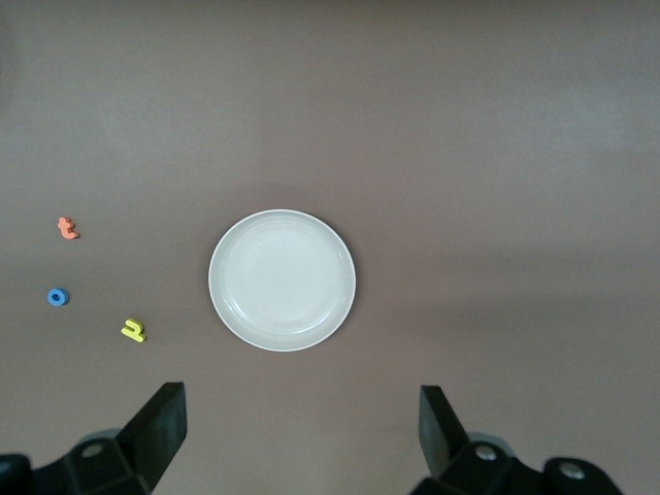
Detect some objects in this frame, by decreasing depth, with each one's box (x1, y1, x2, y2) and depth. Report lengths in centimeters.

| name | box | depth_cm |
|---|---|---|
| blue ring toy | [47, 288, 70, 306] | 56.6 |
| white plate | [208, 209, 356, 352] | 55.8 |
| orange toy piece | [58, 217, 79, 239] | 54.7 |

